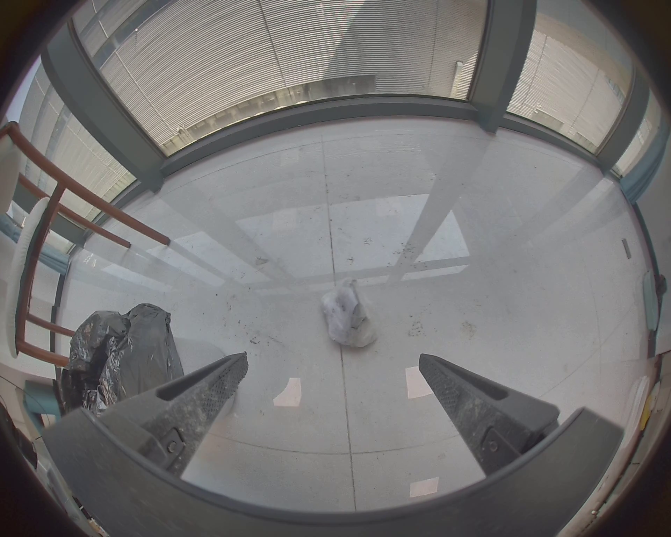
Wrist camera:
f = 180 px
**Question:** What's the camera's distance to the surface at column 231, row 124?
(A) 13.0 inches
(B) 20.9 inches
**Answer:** B

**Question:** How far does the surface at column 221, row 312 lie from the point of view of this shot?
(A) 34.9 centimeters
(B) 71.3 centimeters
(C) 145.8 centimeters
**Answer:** A

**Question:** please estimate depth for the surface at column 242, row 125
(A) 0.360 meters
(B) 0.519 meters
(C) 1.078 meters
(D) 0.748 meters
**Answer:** B

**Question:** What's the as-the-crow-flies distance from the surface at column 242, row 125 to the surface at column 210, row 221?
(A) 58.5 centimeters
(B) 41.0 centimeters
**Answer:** B

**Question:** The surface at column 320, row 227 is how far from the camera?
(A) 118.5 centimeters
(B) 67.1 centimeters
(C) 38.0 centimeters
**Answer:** C

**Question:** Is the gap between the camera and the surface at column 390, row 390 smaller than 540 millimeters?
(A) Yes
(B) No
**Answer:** A

